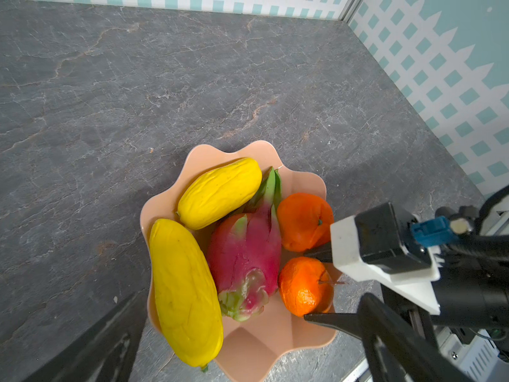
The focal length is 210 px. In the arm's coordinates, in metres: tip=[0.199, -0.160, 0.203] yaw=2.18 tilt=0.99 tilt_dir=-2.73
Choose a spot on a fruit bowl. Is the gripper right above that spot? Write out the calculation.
Fruit bowl: pixel (258, 347)
Spot straight below the gripper: (213, 308)
Gap right in the picture: about 0.056 m
Gap up in the picture: about -0.034 m
Picture right, in the arm's axes = (cos(yaw), sin(yaw)) = (cos(2.18), sin(2.18)) = (-0.572, 0.820)
Picture up, in the arm's axes = (-sin(yaw), cos(yaw)) = (-0.820, -0.572)
Move = gap right * picture right + gap up * picture up = 0.056 * (-0.572, 0.820) + (-0.034) * (-0.820, -0.572) = (-0.004, 0.065) m
Goal = tip + move = (0.199, -0.160) + (-0.004, 0.065) = (0.195, -0.095) m
Distance to move = sqrt((-0.004)^2 + 0.065^2) = 0.065 m
Lined up (within 0.02 m)? 0.065 >= 0.02, so no
